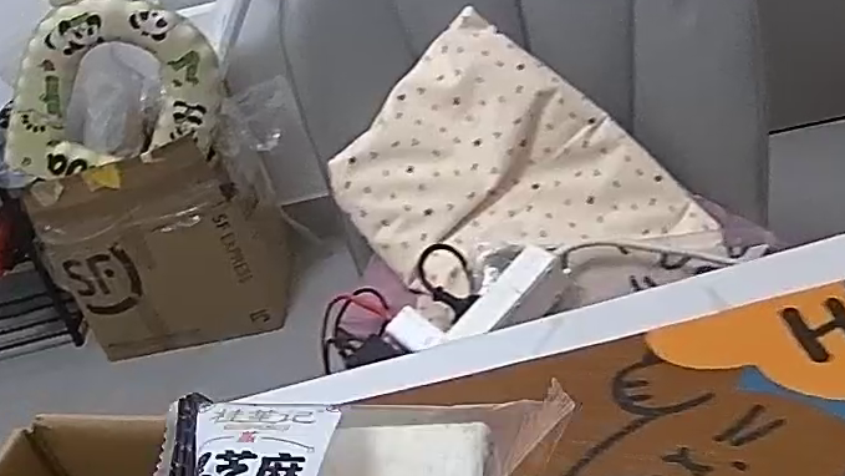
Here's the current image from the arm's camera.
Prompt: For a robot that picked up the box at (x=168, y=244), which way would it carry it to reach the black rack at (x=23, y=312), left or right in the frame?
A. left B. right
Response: A

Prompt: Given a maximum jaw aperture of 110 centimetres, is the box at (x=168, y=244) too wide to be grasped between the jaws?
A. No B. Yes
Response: A

